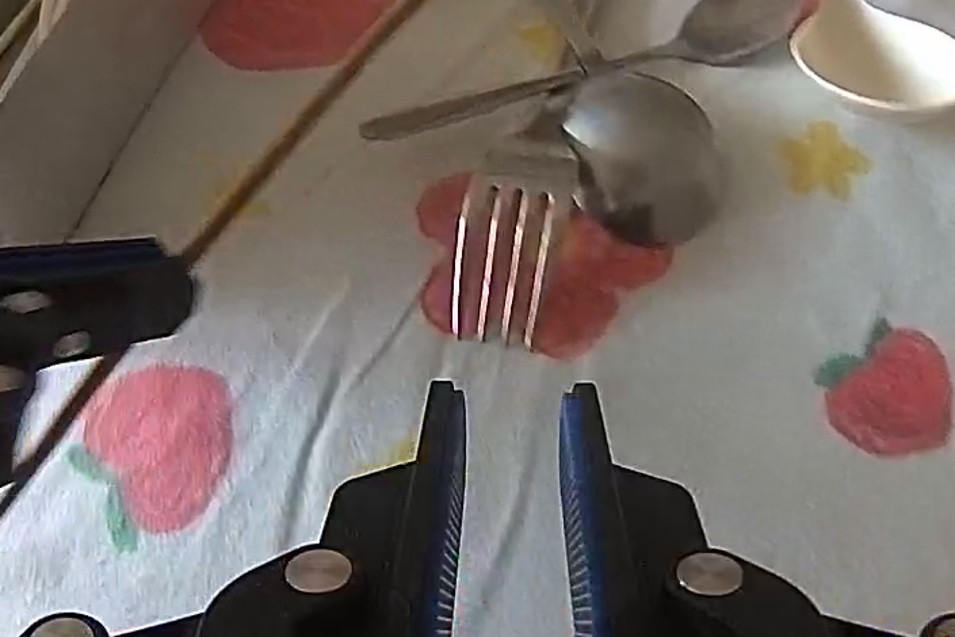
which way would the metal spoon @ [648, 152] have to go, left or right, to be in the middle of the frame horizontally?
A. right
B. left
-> B
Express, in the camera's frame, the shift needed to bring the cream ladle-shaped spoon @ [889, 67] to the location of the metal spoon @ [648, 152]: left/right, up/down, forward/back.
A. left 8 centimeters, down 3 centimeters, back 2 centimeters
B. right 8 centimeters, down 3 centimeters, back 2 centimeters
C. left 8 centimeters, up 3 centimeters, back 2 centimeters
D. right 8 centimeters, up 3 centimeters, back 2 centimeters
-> A
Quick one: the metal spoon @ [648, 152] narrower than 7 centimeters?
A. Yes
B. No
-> A
